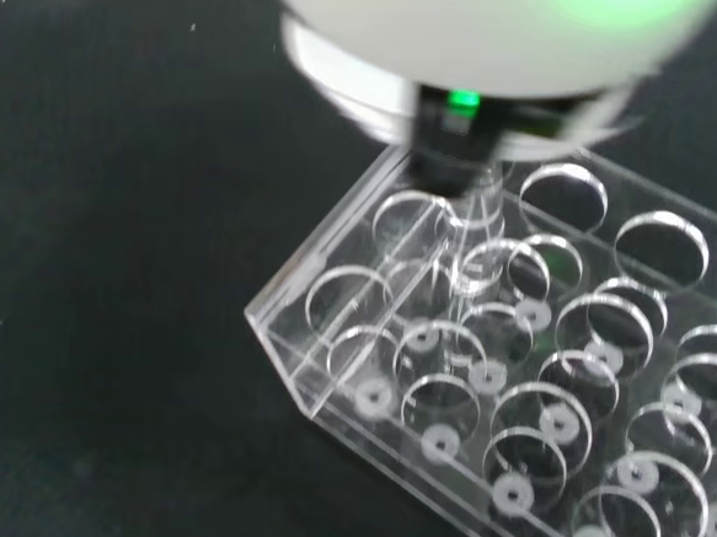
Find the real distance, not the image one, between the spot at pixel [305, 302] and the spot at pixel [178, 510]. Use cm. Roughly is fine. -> 9cm
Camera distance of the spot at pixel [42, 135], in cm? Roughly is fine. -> 29cm
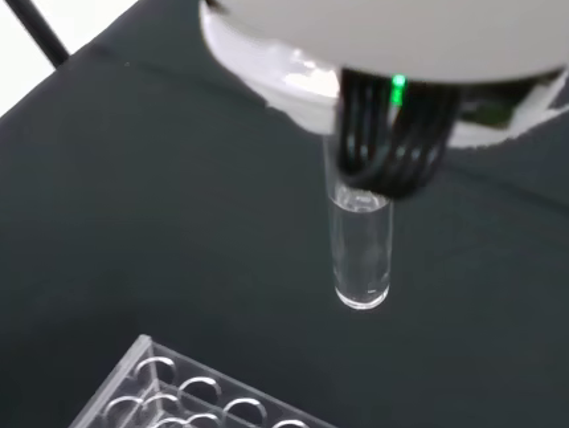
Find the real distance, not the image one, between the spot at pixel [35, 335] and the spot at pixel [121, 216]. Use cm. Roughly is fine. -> 11cm
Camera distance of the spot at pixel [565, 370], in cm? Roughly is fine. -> 47cm
